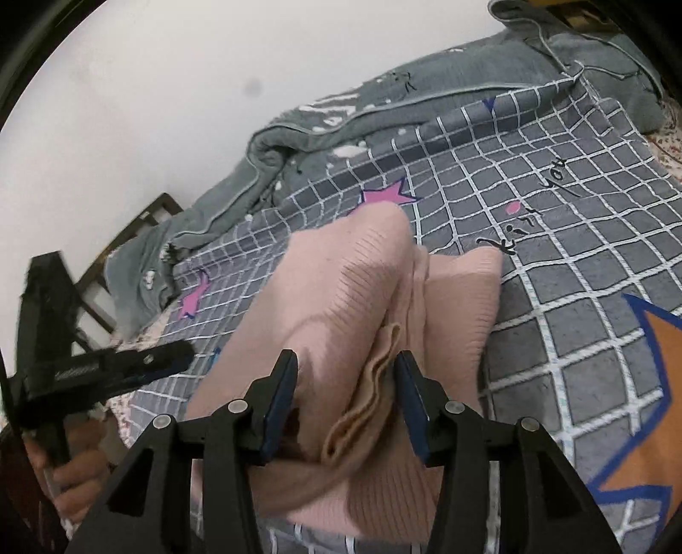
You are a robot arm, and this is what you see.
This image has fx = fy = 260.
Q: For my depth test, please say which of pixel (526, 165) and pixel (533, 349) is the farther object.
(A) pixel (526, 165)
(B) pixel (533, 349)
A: A
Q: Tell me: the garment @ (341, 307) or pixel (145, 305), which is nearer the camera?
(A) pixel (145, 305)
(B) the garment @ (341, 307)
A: B
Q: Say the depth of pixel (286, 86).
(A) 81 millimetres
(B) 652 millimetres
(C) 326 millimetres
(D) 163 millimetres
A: B
